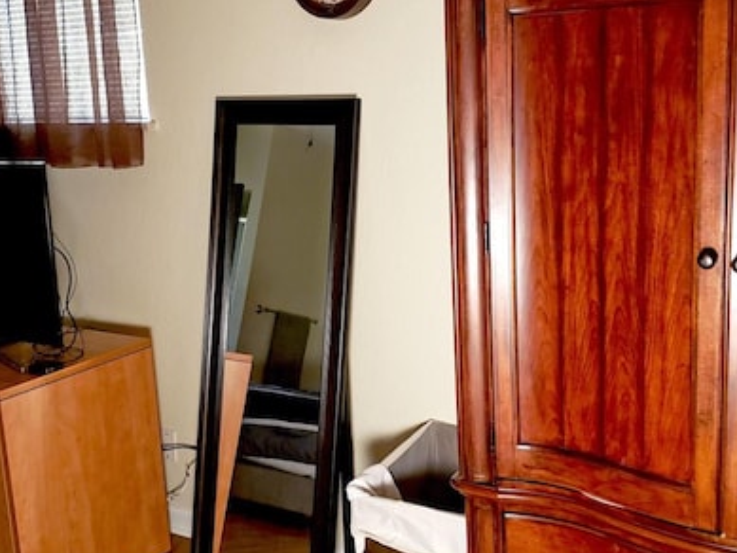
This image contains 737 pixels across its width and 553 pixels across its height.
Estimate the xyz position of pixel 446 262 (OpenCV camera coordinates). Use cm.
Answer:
(21, -4, 237)

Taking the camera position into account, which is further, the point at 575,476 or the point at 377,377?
the point at 377,377

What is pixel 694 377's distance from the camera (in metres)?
1.50

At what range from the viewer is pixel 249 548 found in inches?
106

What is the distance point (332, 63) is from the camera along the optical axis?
2.45 metres

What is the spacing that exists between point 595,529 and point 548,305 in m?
0.44

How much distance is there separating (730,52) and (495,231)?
0.52m

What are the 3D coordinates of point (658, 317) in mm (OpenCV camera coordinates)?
(500, 70, 1530)

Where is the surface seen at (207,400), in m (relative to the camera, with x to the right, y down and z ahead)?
(-0.49, 0.38, 2.73)

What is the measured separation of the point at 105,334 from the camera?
298 centimetres

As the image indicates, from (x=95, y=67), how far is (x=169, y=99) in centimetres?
27

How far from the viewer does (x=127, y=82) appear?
283cm

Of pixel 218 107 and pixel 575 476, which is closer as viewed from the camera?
pixel 575 476

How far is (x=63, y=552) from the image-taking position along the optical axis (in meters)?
2.65

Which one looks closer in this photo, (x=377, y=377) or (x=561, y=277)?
(x=561, y=277)

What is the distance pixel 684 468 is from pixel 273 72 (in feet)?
5.25

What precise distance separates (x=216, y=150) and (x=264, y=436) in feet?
2.83

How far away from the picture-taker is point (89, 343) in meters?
2.88

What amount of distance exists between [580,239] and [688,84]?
12.9 inches

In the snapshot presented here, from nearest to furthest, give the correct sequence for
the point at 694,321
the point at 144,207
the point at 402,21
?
the point at 694,321
the point at 402,21
the point at 144,207

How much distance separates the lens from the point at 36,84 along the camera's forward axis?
9.76 ft

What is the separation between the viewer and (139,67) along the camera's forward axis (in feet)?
9.24

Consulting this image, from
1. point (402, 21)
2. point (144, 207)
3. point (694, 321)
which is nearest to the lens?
point (694, 321)
